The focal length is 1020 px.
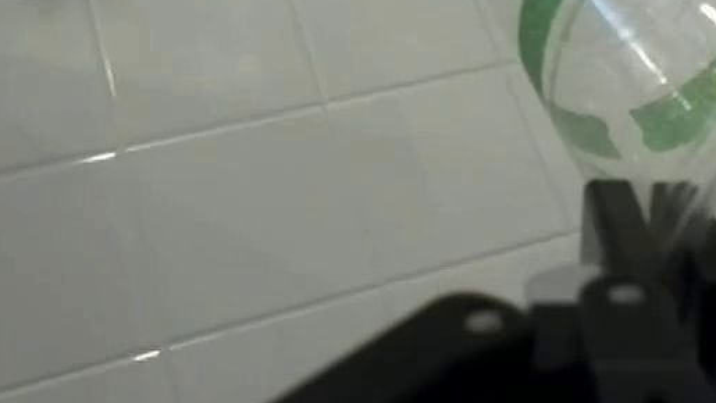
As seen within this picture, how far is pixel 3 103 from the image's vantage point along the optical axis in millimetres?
580

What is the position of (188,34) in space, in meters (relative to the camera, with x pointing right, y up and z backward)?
(-0.098, 0.099, -0.606)

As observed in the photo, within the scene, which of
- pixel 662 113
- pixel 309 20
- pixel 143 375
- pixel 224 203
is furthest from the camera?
pixel 309 20

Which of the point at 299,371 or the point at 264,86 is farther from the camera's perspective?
the point at 264,86

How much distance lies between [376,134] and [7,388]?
0.230 meters

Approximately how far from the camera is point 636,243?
141 mm

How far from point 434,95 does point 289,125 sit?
8.8cm

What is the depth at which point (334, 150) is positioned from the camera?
583 millimetres

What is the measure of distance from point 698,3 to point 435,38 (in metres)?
0.462

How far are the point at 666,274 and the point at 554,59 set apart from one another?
0.192ft

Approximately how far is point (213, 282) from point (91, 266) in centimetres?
6.2

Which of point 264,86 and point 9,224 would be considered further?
point 264,86

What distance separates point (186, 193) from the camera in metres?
0.566

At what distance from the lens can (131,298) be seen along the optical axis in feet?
1.776

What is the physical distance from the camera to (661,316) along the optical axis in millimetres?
120

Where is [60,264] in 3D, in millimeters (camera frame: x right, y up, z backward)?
(-151, -31, -546)

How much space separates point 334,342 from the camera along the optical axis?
539 millimetres

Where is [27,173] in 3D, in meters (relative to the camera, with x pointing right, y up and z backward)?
(-0.174, 0.016, -0.565)

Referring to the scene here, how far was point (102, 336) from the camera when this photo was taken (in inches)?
20.97

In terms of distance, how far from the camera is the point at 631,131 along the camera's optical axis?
16.6 centimetres

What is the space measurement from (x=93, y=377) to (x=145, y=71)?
0.175 meters

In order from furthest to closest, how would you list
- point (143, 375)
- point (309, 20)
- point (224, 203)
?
1. point (309, 20)
2. point (224, 203)
3. point (143, 375)

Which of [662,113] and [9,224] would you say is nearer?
[662,113]
